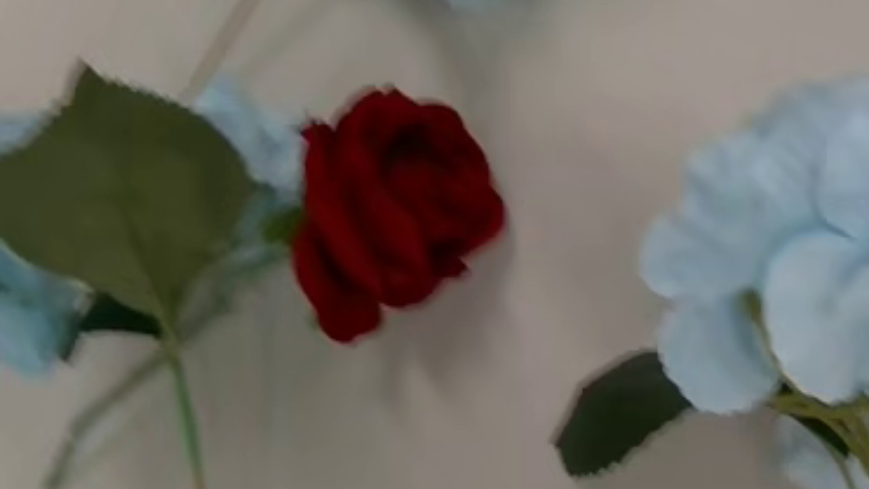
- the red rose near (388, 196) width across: 0.081 meters
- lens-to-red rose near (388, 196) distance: 0.309 meters
